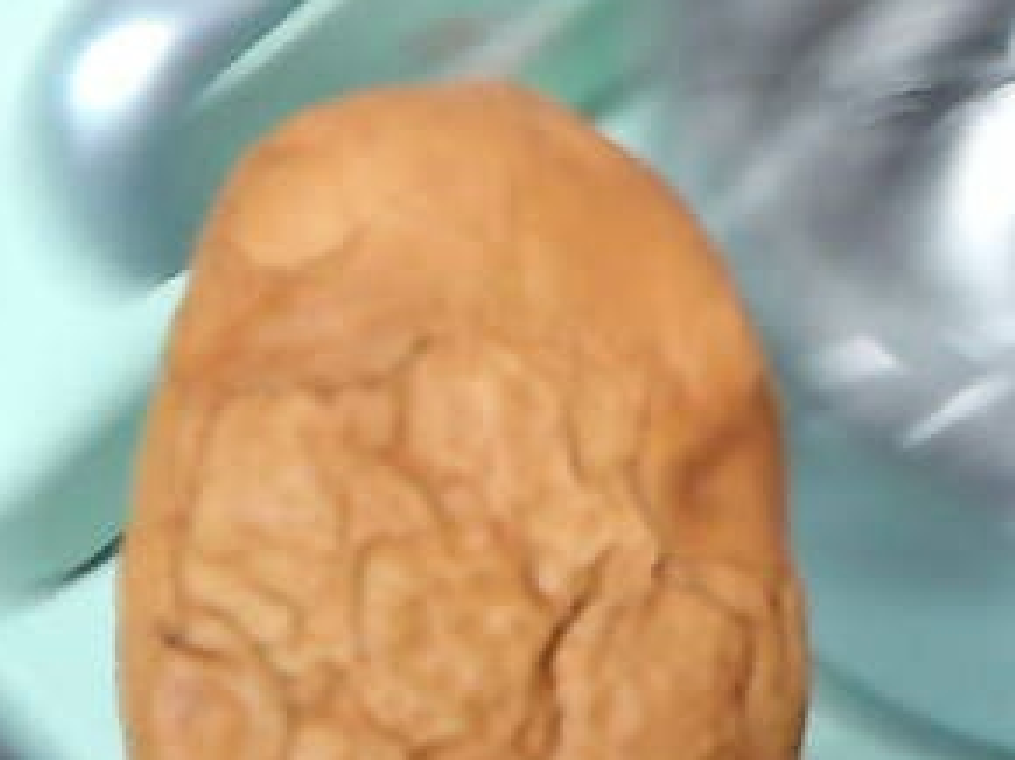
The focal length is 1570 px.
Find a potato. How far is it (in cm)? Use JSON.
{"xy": [470, 660], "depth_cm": 9.4}
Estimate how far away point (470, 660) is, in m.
0.094
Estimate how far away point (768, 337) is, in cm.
18.6
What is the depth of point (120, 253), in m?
0.237
